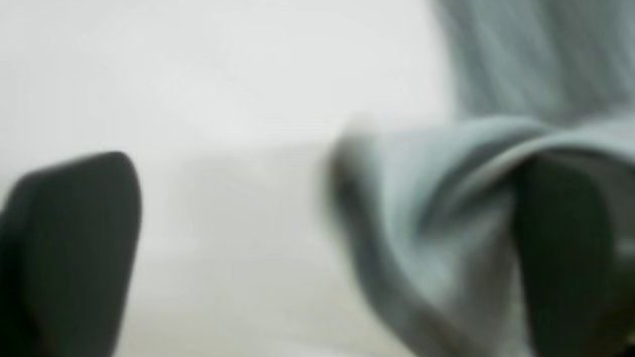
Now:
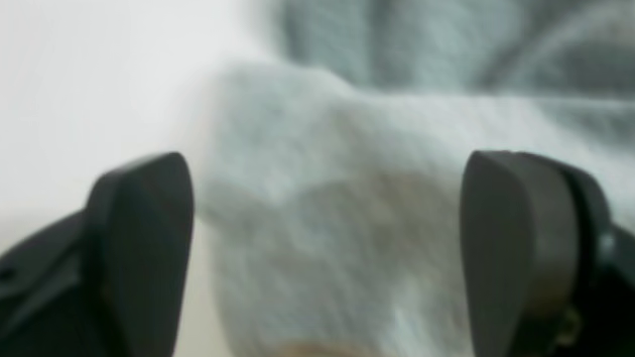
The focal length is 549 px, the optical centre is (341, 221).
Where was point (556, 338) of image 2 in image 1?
on the gripper
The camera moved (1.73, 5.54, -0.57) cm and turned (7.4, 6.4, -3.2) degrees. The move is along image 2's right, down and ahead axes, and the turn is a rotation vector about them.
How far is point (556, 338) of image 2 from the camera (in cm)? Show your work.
Match in image 1: it moves with the camera, so can't triangulate
Depth ≈ 8.1 cm
